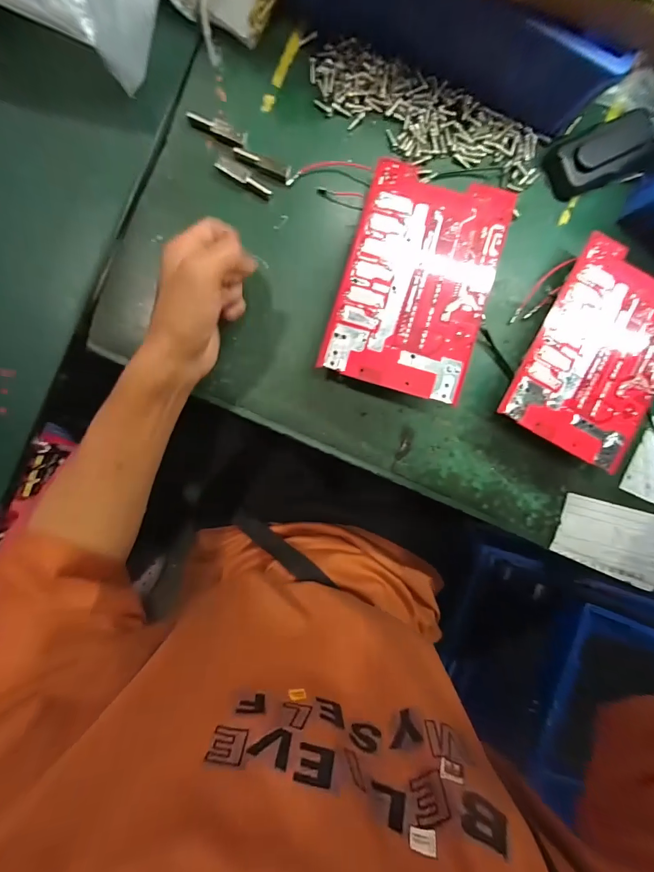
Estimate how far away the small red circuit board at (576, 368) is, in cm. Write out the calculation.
Opposite edges: (627, 249), (532, 433)
Actual span ~ 20.9 cm
Span in the image = sqrt((627 - 532)**2 + (433 - 249)**2) = 207 px
Focal length ~ 360 px
Distance from the camera = focal length * actual span / span in the image = 360 * 20.9 / 207 = 36.3 cm
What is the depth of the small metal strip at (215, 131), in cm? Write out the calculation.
Opposite edges: (186, 112), (244, 144)
Actual span ~ 5.8 cm
Span in the image = sqrt((244 - 186)**2 + (144 - 112)**2) = 66 px
Distance from the camera = focal length * actual span / span in the image = 360 * 5.8 / 66 = 31.6 cm
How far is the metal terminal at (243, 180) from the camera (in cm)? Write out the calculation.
Opposite edges: (215, 161), (272, 195)
Actual span ~ 6.0 cm
Span in the image = sqrt((272 - 215)**2 + (195 - 161)**2) = 66 px
Distance from the camera = focal length * actual span / span in the image = 360 * 6.0 / 66 = 32.7 cm
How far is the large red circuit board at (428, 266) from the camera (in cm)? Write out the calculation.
Opposite edges: (478, 184), (412, 396)
Actual span ~ 20.4 cm
Span in the image = sqrt((478 - 412)**2 + (396 - 184)**2) = 222 px
Distance from the camera = focal length * actual span / span in the image = 360 * 20.4 / 222 = 33.1 cm
